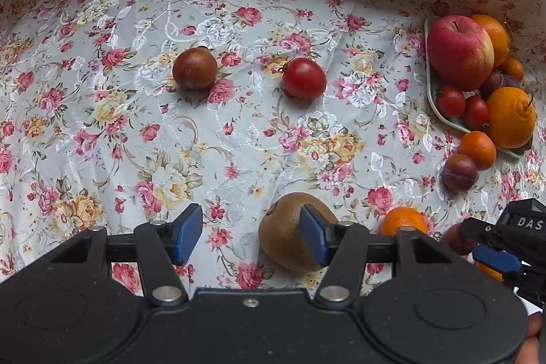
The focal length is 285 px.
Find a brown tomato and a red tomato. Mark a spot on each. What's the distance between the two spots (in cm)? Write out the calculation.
Brown tomato: pixel (194, 68), depth ≈ 20.2 cm
Red tomato: pixel (304, 78), depth ≈ 21.1 cm
Gap across the image ≈ 8.2 cm
Depth gap = 21.1 − 20.2 = 0.9 cm
Total distance = √(gap across the image² + depth gap²) = √(8.2² + 0.9²) = 8.2 cm
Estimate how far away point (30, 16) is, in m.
0.242
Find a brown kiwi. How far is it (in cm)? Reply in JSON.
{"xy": [287, 232], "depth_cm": 16.5}
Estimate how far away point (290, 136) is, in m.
0.221
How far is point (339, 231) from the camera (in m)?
0.100
